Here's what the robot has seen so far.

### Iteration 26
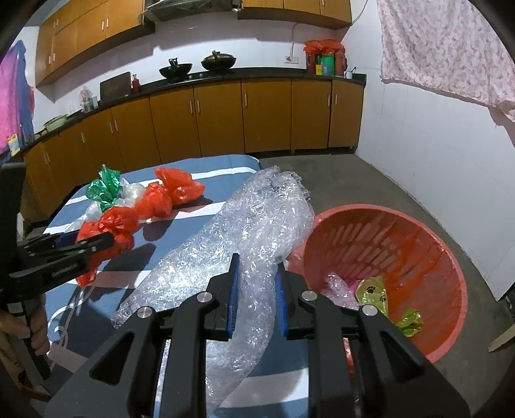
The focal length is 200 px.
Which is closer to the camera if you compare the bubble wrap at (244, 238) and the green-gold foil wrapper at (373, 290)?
the bubble wrap
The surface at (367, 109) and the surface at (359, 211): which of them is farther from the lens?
the surface at (367, 109)
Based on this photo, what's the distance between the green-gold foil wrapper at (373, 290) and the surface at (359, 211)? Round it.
16 cm
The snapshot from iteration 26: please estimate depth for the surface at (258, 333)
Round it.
10 cm

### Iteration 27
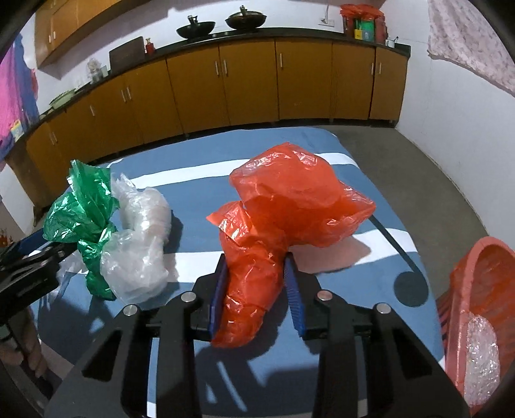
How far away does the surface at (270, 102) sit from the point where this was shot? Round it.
132 cm
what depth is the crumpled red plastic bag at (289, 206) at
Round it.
10 cm

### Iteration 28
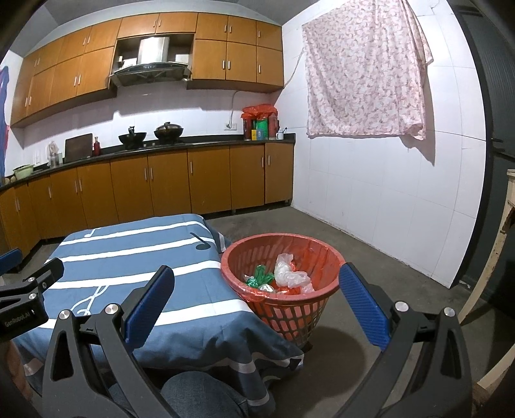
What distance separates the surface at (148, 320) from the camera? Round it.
7 cm
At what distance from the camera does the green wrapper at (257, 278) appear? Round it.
45 cm
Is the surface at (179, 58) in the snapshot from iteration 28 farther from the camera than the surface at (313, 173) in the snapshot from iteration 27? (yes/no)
yes
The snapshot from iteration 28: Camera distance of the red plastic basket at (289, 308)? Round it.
33 cm
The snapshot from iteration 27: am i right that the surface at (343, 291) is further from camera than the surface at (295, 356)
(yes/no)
yes
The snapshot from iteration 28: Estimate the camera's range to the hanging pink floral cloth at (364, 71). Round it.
110 cm
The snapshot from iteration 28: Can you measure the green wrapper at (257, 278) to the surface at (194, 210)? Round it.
159 cm
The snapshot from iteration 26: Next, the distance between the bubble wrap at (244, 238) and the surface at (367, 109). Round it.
200 cm
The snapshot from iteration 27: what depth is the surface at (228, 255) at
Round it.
10 cm
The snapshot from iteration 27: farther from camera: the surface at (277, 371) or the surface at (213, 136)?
the surface at (213, 136)
